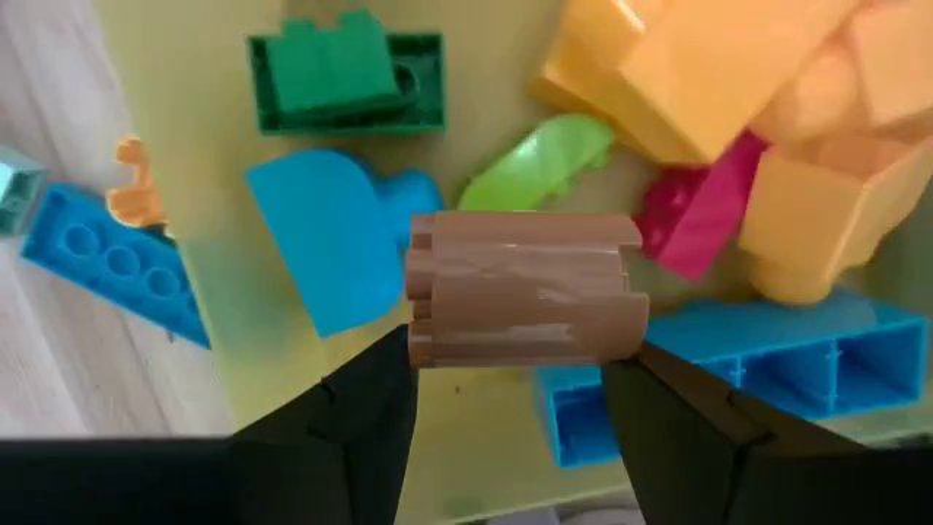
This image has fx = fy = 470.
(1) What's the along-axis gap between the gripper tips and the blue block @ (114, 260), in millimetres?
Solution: 73 mm
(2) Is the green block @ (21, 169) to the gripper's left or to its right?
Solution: left
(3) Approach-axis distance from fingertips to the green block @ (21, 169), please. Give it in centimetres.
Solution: 7.6 cm
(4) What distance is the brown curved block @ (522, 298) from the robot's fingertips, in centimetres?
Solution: 2.8 cm
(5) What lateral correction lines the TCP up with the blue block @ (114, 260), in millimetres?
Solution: left: 146 mm
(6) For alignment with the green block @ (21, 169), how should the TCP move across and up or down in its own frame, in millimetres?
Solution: left: 173 mm, up: 28 mm
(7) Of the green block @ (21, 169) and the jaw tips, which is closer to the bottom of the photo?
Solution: the jaw tips
